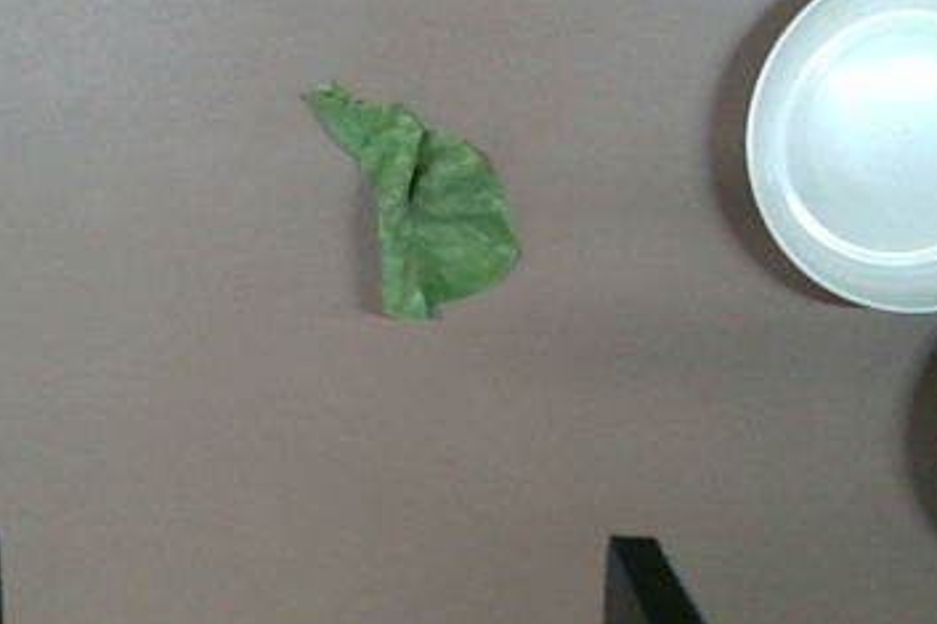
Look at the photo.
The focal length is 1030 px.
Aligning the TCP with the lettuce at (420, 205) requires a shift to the right.
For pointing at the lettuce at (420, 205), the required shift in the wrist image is up.
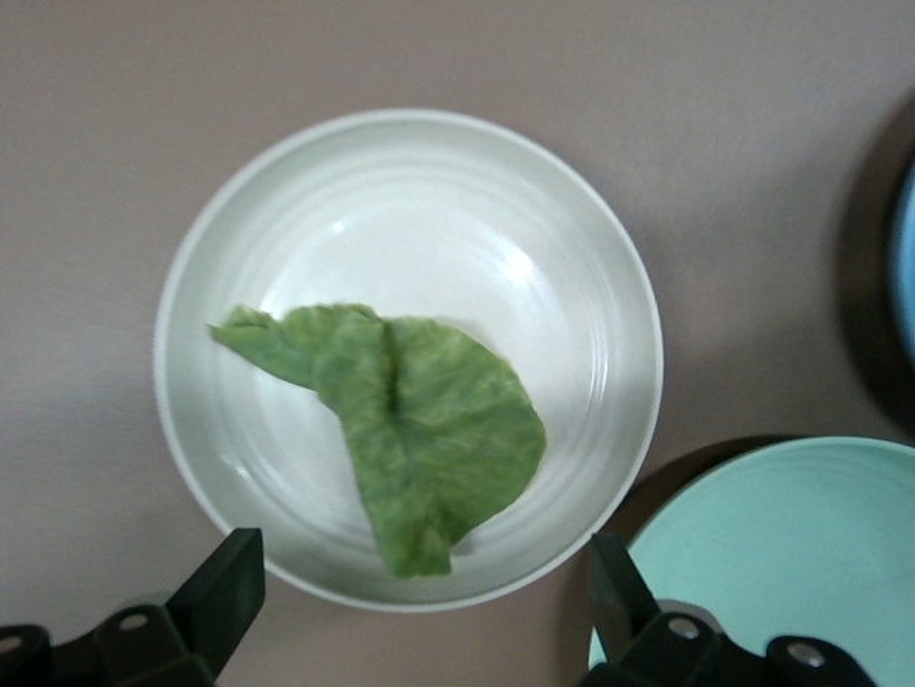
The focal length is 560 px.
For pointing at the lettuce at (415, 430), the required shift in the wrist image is up.
